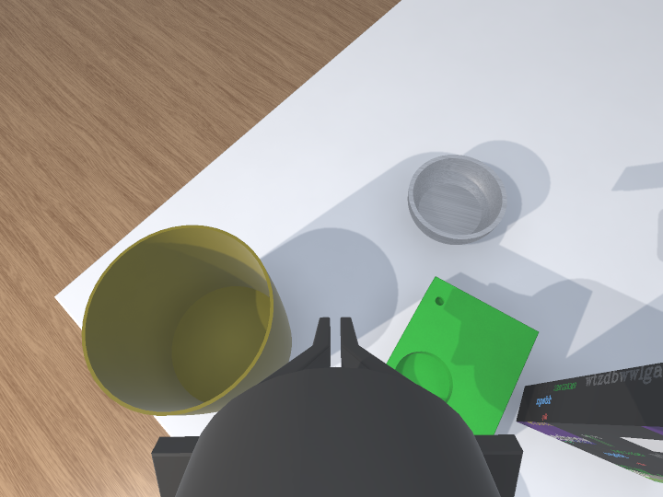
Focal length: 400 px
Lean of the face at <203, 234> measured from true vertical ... 0 deg
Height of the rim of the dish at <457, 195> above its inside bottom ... 26 millimeters
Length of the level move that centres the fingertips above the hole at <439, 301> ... 76 millimeters
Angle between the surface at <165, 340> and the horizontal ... 85 deg
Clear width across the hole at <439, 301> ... 6 millimeters
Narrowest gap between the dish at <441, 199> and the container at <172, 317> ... 117 millimeters
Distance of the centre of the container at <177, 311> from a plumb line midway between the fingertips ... 84 millimeters
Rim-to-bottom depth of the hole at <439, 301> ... 5 millimeters
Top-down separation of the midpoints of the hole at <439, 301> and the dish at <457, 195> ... 87 millimeters
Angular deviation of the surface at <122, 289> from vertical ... 1 deg
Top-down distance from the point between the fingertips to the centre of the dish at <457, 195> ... 151 millimeters
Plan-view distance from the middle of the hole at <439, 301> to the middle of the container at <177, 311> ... 149 millimeters
